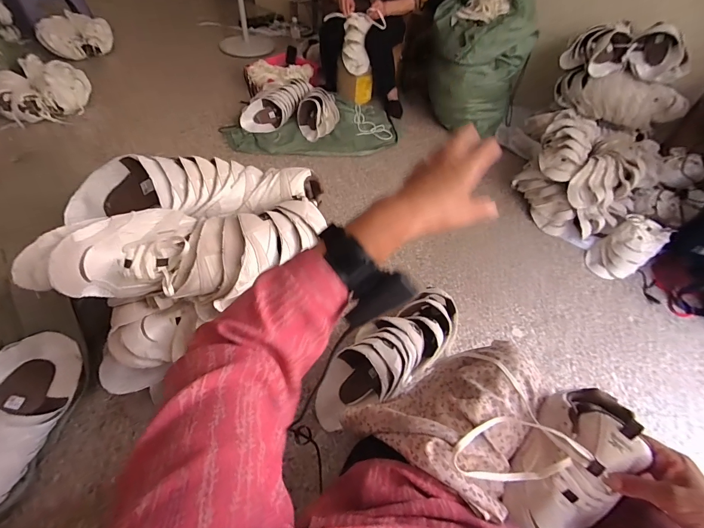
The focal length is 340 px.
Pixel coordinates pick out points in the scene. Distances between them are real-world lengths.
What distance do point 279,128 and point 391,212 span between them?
1631 mm

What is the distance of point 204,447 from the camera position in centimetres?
19.2

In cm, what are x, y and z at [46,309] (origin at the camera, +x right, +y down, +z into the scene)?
(-75.1, 11.1, 83.4)

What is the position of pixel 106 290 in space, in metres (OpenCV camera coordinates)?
(-0.399, 0.043, 0.552)

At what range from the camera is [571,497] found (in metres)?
0.43

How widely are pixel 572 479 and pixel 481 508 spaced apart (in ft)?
0.43

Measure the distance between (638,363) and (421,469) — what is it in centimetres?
106.6

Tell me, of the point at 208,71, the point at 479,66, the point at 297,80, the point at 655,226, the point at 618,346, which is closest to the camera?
the point at 618,346

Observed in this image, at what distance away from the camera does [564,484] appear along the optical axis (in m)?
0.43

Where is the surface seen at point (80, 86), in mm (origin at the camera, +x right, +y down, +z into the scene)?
(-1319, -864, 1652)

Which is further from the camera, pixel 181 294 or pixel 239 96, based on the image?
pixel 239 96

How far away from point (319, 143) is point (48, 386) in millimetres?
1416

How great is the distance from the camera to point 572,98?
1669mm

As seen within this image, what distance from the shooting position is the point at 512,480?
44.4cm

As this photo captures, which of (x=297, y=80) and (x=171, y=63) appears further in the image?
(x=171, y=63)

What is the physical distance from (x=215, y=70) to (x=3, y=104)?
3.395 feet

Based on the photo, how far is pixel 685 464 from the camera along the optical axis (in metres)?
0.39

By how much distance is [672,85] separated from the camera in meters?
1.56

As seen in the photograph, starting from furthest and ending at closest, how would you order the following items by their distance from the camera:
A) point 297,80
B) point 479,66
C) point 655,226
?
point 297,80 → point 479,66 → point 655,226

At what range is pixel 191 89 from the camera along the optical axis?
6.191 feet

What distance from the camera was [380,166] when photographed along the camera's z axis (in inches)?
64.26

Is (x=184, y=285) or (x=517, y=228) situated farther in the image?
(x=517, y=228)

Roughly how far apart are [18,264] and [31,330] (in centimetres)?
45.0
